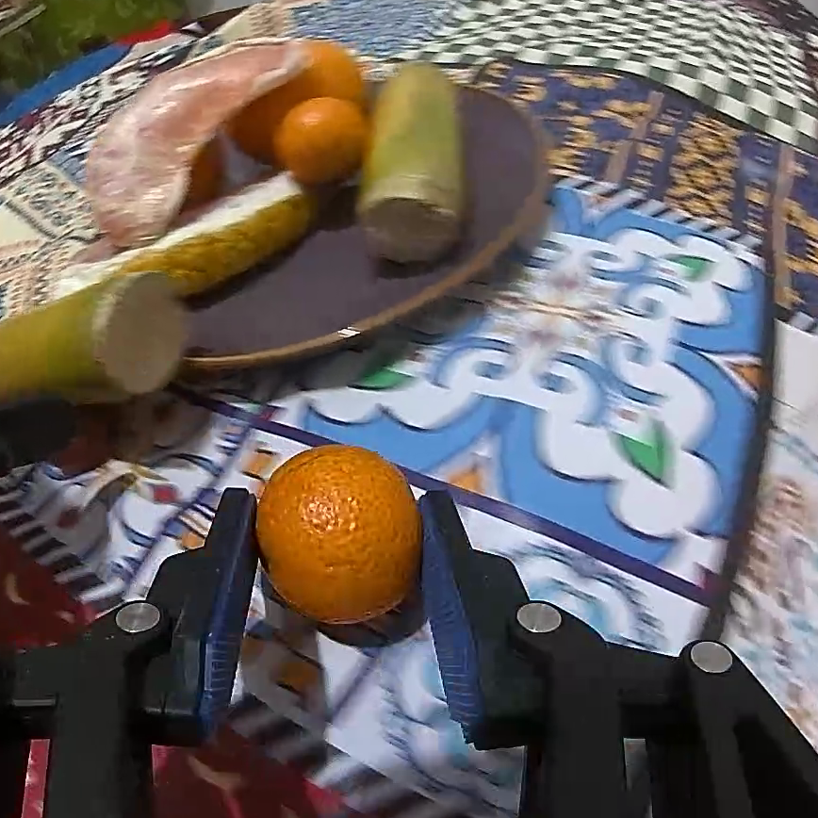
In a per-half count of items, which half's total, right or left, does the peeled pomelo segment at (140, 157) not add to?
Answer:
right
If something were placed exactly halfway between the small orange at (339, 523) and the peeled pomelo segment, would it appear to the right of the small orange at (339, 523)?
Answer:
no
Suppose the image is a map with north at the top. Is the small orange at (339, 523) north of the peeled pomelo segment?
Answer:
no
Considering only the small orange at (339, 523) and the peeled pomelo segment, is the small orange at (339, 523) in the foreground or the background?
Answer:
the foreground
